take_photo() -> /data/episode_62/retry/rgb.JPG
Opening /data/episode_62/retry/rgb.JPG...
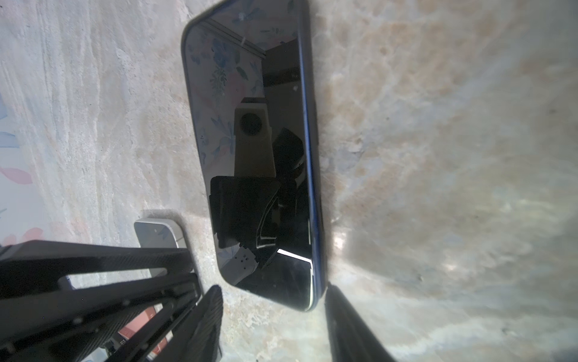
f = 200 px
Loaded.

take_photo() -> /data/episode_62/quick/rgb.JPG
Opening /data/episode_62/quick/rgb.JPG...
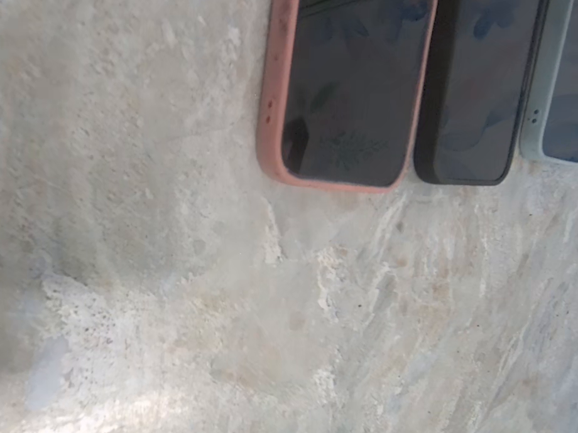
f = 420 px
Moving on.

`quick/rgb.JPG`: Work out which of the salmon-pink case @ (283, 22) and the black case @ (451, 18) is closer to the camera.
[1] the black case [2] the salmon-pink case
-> [2]
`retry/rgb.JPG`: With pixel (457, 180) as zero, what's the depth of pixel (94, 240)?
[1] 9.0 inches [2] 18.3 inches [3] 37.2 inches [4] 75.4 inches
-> [1]
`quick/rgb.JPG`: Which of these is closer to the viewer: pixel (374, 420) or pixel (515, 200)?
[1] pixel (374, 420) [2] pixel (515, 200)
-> [1]
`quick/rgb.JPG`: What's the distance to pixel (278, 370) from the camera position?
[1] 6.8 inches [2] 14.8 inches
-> [1]
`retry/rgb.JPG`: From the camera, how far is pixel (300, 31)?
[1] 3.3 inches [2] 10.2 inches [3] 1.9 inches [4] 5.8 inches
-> [1]
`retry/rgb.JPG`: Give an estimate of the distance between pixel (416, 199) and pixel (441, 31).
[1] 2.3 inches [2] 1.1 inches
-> [1]
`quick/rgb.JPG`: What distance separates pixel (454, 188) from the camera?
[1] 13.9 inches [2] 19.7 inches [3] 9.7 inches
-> [3]
